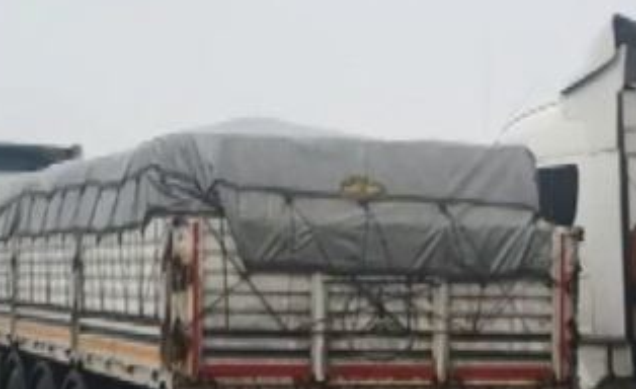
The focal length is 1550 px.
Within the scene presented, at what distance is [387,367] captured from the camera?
8.37 m

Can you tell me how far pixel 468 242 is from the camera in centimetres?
869

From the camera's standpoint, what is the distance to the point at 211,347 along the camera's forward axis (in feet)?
26.2

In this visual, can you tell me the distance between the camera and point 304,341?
824 cm

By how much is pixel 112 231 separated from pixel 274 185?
1459 millimetres

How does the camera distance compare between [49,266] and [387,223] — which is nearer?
[387,223]

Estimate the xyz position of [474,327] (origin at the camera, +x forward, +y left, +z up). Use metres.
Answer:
(8.64, -0.86, -0.73)

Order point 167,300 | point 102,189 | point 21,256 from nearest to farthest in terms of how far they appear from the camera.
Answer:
1. point 167,300
2. point 102,189
3. point 21,256

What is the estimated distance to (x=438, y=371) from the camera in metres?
8.45

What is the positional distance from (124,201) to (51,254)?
79.8 inches

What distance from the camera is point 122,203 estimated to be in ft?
31.1

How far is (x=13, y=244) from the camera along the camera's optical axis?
12.9 m

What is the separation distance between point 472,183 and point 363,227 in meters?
0.90

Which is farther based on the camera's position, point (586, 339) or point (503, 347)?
point (586, 339)

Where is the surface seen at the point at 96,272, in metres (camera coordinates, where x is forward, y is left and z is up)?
(9.88, 1.42, -0.50)

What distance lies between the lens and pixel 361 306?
331 inches

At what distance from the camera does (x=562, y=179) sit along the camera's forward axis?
11.5 m

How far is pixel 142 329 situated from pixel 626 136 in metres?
4.18

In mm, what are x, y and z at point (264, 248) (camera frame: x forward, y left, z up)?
(8205, 284, -284)

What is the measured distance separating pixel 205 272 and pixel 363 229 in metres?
0.98

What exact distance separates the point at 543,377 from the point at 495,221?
916 mm

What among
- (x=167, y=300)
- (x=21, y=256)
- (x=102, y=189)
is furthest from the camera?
(x=21, y=256)
